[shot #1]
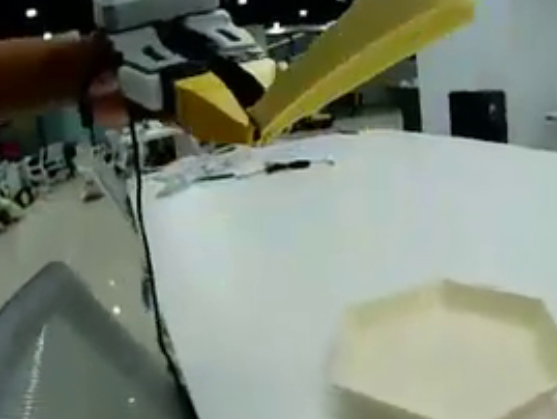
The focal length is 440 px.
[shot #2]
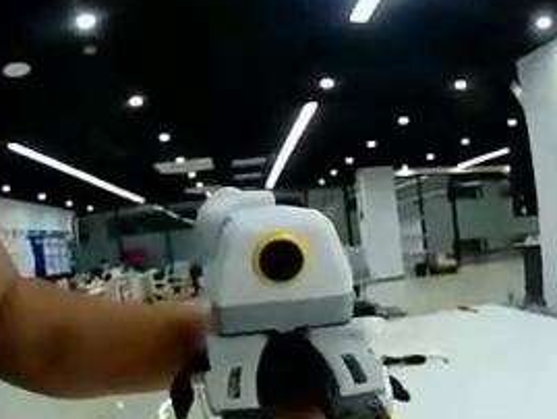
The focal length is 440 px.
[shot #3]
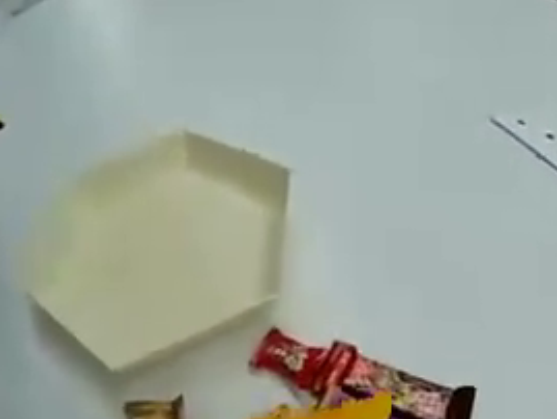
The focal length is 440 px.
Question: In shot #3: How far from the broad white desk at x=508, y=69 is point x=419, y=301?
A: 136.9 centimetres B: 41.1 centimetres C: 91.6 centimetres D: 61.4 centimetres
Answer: B: 41.1 centimetres

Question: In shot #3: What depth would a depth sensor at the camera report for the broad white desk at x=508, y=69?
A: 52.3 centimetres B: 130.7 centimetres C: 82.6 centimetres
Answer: A: 52.3 centimetres

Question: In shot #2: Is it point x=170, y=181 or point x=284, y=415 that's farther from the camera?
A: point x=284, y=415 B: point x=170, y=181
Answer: B: point x=170, y=181

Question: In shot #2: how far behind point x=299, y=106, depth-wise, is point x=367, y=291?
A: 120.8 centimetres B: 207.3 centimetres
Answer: A: 120.8 centimetres

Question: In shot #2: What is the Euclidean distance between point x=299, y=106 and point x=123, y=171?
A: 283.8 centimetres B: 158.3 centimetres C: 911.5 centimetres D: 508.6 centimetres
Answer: A: 283.8 centimetres

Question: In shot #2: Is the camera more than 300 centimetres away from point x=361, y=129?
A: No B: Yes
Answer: B: Yes

